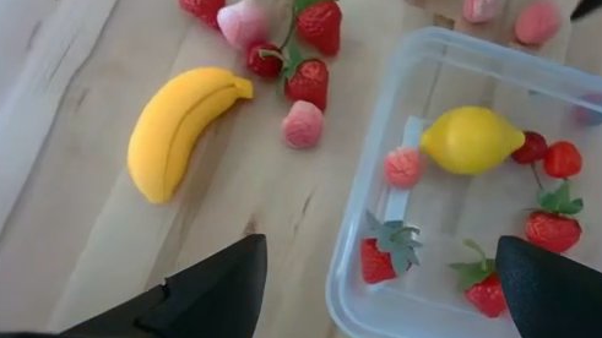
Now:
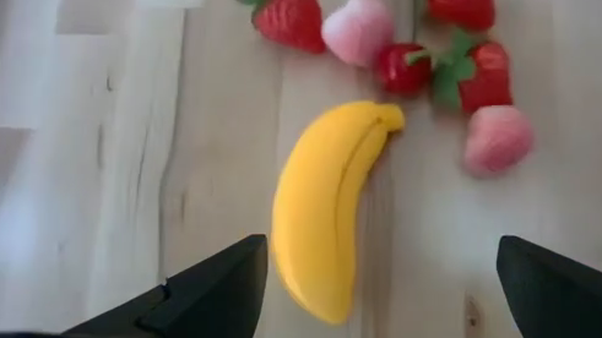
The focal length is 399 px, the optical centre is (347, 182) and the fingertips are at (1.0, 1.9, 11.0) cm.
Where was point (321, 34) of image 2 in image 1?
[217, 18]
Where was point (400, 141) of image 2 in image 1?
[248, 107]
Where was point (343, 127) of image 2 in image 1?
[204, 82]
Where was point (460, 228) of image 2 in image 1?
[263, 174]
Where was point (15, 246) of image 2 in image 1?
out of view
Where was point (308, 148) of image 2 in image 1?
[175, 86]
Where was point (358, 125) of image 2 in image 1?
[214, 84]
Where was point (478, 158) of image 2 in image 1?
[284, 131]
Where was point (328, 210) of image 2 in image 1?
[171, 128]
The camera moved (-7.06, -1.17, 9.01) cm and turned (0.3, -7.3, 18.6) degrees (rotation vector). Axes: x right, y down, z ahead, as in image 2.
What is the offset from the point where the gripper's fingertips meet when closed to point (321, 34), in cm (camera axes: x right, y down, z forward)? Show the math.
In image 1: (217, 18)
Lens distortion: small
With the camera's turn undone = (217, 18) rotated by (-0.3, 7.3, -18.6) degrees = (228, 67)
Parallax in x = 228 − 321 = -93 px
Pixels from centre = 228 − 347 = -119 px
Depth = (focal length × move right − pixels from centre × move ahead) / parallax = (399 × (-7.06) − (-119) × 9.01) / (-93) = (-2816.94 − (-1072.19)) / (-93) = -1744.75 / (-93) = 18.8 cm
Right of the camera = (x − centre x) × depth / focal length = (321 − 347) × 18.8 / 399 = -1.2 cm
Down from the camera = (y − centre y) × depth / focal length = (34 − 182) × 18.8 / 399 = -7.0 cm
From the fingertips = (right, down, depth) − fingertips = (-1.2, -7.0, 18.8) − (1.0, 1.9, 11.0) = (-2.2, -8.9, 7.8) cm
Between the fingers? no
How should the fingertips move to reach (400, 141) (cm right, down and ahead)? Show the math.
In image 1: (248, 107)
Lens distortion: small
With the camera's turn undone = (248, 107) rotated by (-0.3, 7.3, -18.6) degrees = (282, 138)
Parallax in x = 282 − 400 = -118 px
Pixels from centre = 282 − 347 = -65 px
Depth = (focal length × move right − pixels from centre × move ahead) / parallax = (399 × (-7.06) − (-65) × 9.01) / (-118) = (-2816.94 − (-585.65)) / (-118) = -2231.29 / (-118) = 18.9 cm
Right of the camera = (x − centre x) × depth / focal length = (400 − 347) × 18.9 / 399 = 2.5 cm
Down from the camera = (y − centre y) × depth / focal length = (141 − 182) × 18.9 / 399 = -1.9 cm
From the fingertips = (right, down, depth) − fingertips = (2.5, -1.9, 18.9) − (1.0, 1.9, 11.0) = (1.5, -3.8, 7.9) cm
Between the fingers? no
